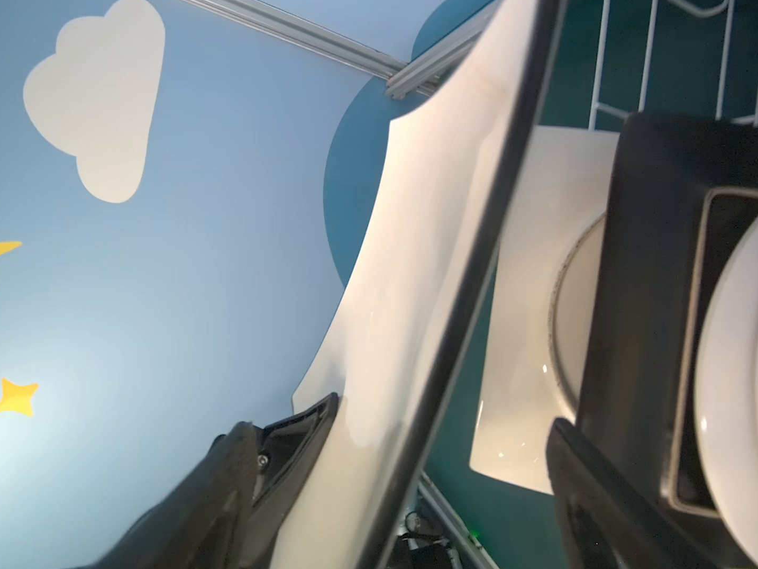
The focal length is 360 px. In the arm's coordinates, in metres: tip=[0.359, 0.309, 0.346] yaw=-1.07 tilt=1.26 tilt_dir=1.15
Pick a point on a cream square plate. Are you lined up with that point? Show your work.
Cream square plate: at (521, 374)
Where the gripper would land, going straight down: (679, 417)
Gap right in the picture ~ -0.072 m
Gap up in the picture ~ 0.020 m
Picture right, in the arm's axes = (cos(yaw), sin(yaw)) = (cos(-1.07), sin(-1.07)) = (0.480, -0.877)
Picture up, in the arm's axes = (-sin(yaw), cos(yaw)) = (0.877, 0.480)
Move = gap right * picture right + gap up * picture up = -0.072 * (0.480, -0.877) + 0.020 * (0.877, 0.480) = (-0.017, 0.073) m
New position = tip + move = (0.359, 0.309) + (-0.017, 0.073) = (0.342, 0.382) m
Distance to move = sqrt((-0.017)**2 + 0.073**2) = 0.075 m
Lined up (within 0.02 m)? 0.075 >= 0.02, so no
